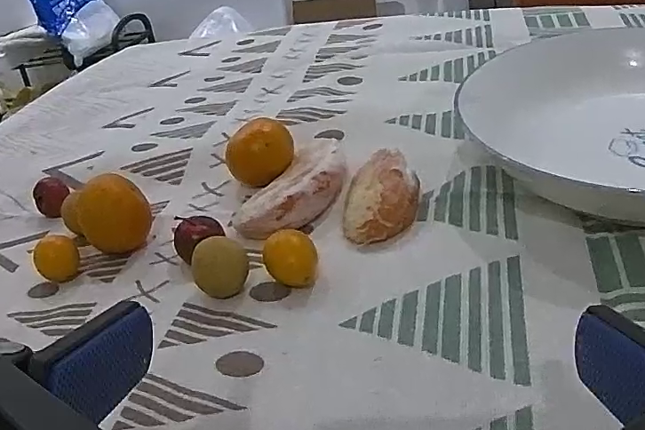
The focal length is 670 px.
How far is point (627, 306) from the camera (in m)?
0.239
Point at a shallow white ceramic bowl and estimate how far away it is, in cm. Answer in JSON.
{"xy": [640, 126], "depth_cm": 35.6}
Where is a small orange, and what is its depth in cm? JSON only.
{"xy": [259, 150], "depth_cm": 36.4}
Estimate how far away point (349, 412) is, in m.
0.216
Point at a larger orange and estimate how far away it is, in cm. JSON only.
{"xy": [111, 210], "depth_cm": 31.9}
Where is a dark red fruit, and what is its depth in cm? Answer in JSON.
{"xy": [190, 230], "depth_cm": 30.7}
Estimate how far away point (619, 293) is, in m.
0.247
